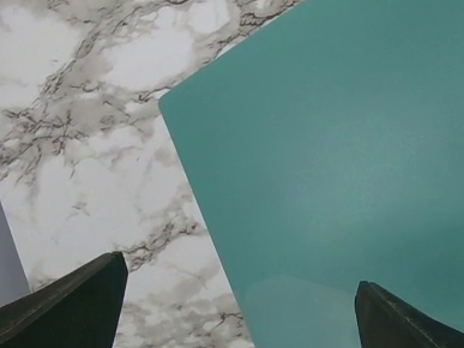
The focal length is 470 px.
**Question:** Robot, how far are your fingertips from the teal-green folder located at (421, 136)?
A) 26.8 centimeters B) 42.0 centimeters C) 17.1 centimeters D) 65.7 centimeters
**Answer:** C

